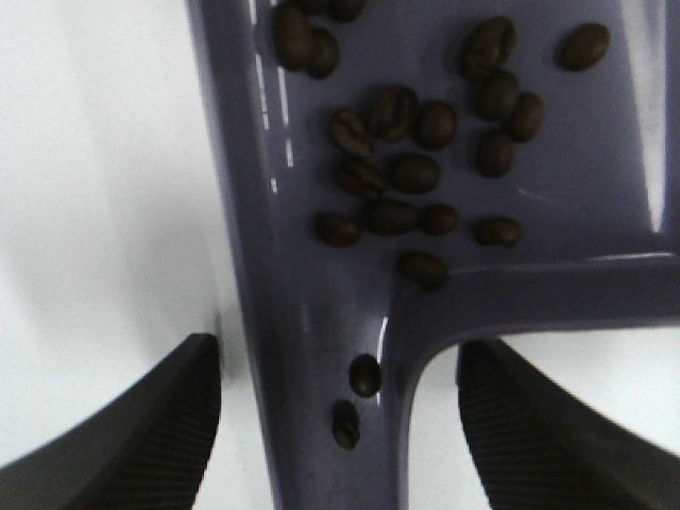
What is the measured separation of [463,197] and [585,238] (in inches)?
1.14

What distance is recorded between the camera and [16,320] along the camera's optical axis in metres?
0.127

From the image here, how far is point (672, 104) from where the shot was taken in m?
0.103

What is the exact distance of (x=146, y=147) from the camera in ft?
0.349

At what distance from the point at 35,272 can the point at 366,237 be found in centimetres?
7.6

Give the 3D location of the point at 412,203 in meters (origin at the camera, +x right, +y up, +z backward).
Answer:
(0.016, 0.006, -0.113)

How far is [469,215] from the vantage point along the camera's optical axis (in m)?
0.115

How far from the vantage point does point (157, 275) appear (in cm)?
11.9

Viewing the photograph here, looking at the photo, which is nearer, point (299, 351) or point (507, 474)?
point (507, 474)

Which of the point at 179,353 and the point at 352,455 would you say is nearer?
the point at 179,353

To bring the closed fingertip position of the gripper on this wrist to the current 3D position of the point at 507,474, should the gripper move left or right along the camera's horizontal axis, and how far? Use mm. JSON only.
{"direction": "right", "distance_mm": 31}

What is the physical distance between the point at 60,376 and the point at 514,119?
0.407ft

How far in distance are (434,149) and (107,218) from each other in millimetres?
71

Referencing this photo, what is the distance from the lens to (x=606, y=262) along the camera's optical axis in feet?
0.385

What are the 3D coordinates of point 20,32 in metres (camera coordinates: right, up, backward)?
(-0.059, 0.037, -0.098)

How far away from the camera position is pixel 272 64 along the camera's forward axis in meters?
0.103

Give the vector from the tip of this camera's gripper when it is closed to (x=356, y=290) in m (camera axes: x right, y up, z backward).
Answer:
(0.004, 0.018, -0.002)

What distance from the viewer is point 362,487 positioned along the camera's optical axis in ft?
0.485

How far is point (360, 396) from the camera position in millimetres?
133

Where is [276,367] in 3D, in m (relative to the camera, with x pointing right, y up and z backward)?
(-0.015, -0.034, -0.131)

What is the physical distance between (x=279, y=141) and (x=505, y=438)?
0.234 ft

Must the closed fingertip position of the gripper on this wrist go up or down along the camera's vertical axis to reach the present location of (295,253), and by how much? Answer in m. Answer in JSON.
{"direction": "up", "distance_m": 0.027}

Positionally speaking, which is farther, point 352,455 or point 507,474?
point 352,455

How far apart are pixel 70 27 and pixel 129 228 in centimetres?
4.1

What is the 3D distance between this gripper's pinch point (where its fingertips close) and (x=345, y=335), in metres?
0.010
